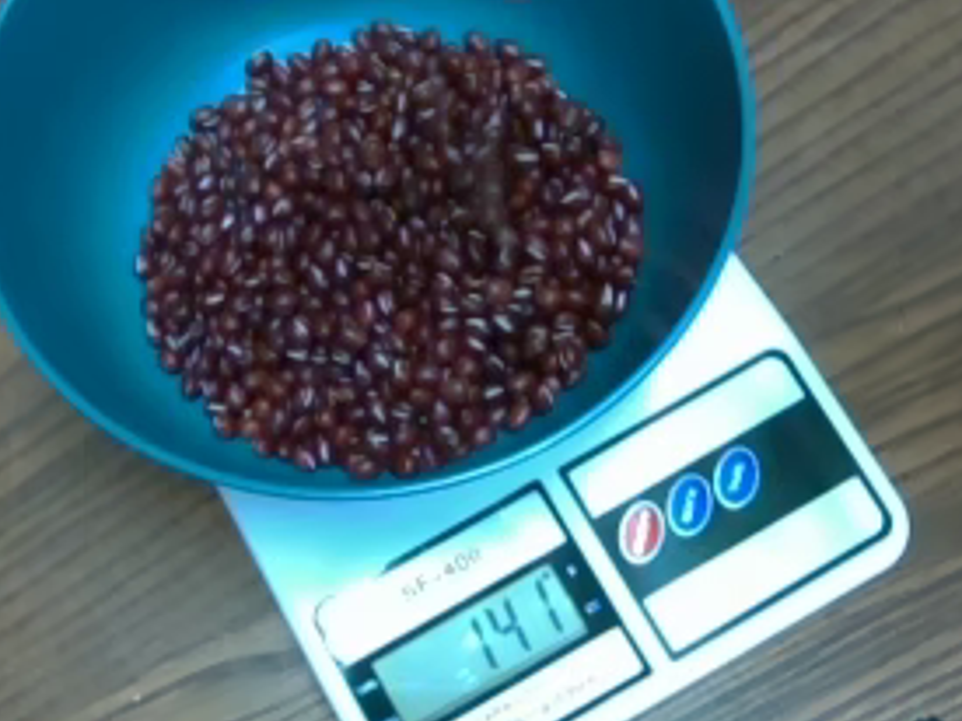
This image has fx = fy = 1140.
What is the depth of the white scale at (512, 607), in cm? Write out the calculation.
Actual size ≈ 15.1 cm
Edge pixels: (313, 670), (830, 398)
Size in the image = √((830 - 313)² + (670 - 398)²) = 584 px
Depth = focal length × actual size / size in the image = 1140 × 15.1 / 584 = 29.5 cm
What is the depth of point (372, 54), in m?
0.308
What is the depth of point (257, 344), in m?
0.282
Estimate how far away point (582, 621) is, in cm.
28.8
